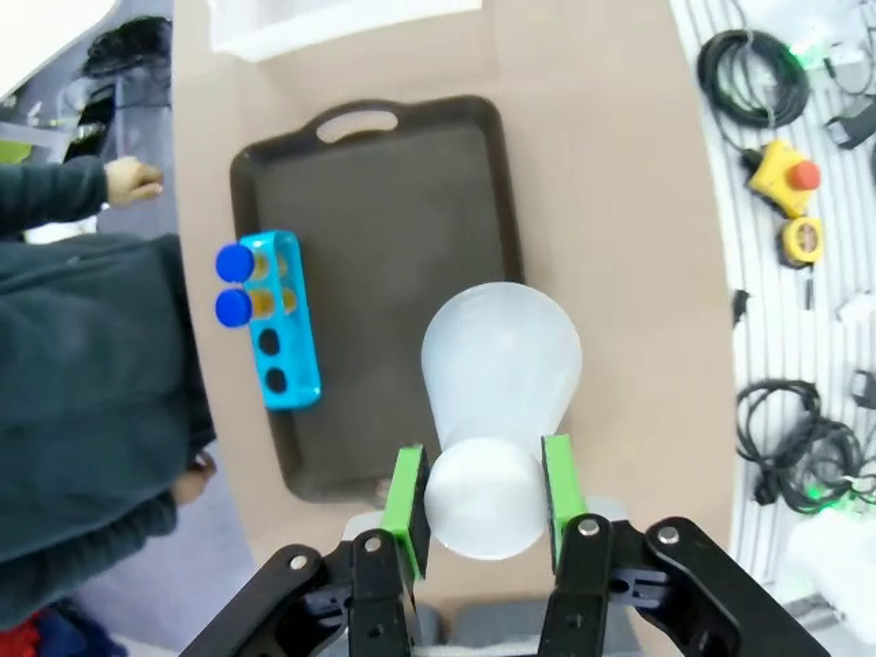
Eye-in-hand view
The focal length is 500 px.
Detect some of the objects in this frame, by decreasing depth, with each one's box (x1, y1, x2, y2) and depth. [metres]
coiled black cable: [82, 16, 172, 79], 1.321 m
coiled black cable: [736, 379, 876, 515], 0.576 m
black power adapter: [850, 370, 876, 409], 0.535 m
coiled black cable: [697, 30, 810, 151], 0.526 m
yellow tape measure: [782, 216, 823, 267], 0.521 m
dark brown tray: [231, 97, 523, 502], 0.491 m
blue test tube rack: [215, 231, 322, 411], 0.452 m
white plastic bin: [422, 283, 582, 560], 0.200 m

